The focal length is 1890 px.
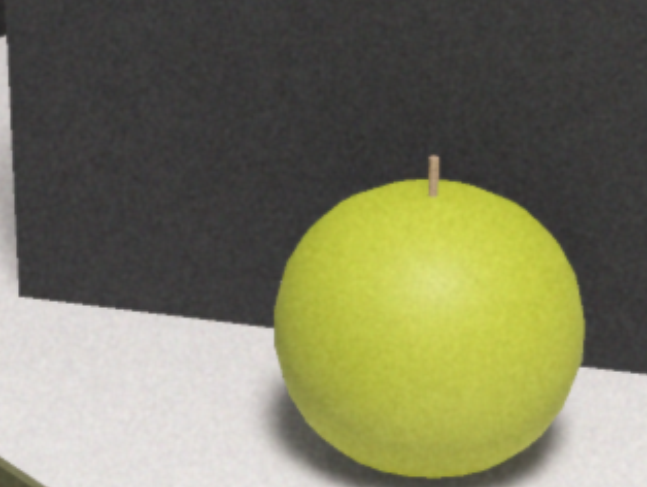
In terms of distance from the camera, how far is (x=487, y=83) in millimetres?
538

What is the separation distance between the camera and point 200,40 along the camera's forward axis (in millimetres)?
553

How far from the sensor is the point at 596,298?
55.5 cm

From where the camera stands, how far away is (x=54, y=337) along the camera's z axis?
575 millimetres

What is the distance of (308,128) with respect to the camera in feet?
1.82

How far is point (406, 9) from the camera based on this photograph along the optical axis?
0.54m

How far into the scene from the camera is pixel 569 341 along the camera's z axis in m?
0.48

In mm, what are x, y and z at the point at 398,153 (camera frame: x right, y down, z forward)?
(22, -26, 552)

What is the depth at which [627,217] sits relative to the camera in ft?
1.78

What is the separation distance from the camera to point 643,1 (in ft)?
1.70
